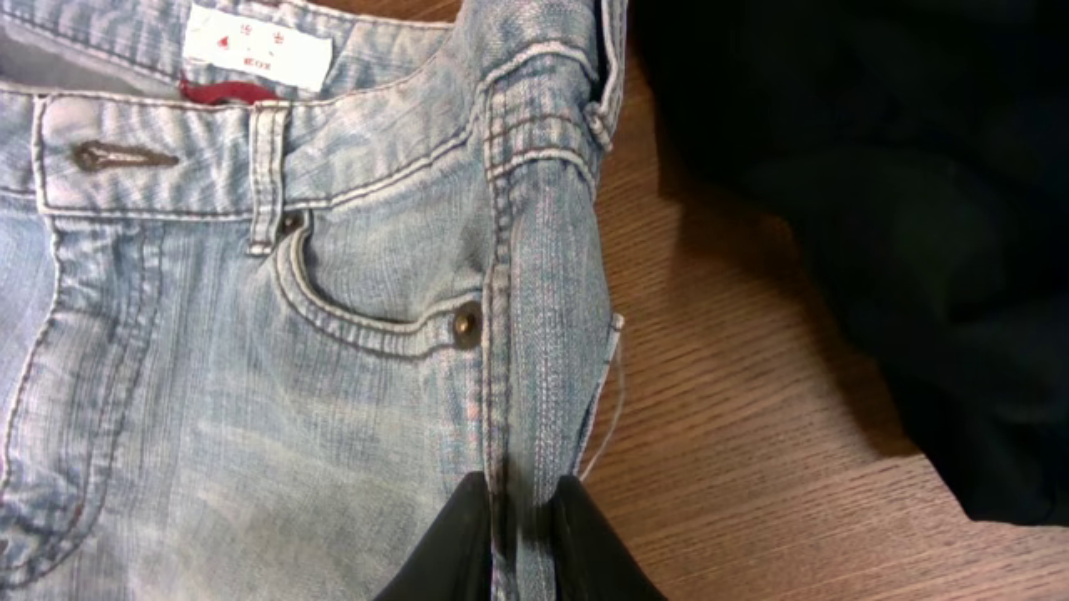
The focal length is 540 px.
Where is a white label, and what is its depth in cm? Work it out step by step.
Position in the image: (254, 47)
Edge pixels: (185, 30), (328, 66)
Size in the image = √((328 - 185)² + (66 - 30)²) = 147 px
Actual size ≈ 5.4 cm
Depth = focal length · actual size / size in the image = 540 · 5.4 / 147 = 19.8 cm
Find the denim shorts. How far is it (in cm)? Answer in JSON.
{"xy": [309, 326], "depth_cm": 18.6}
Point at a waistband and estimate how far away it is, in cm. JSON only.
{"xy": [313, 151], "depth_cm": 18.5}
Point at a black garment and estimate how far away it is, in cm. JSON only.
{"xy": [871, 111], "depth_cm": 13.3}
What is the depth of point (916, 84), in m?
0.125
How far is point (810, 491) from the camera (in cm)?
18.4
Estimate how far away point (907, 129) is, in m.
0.127
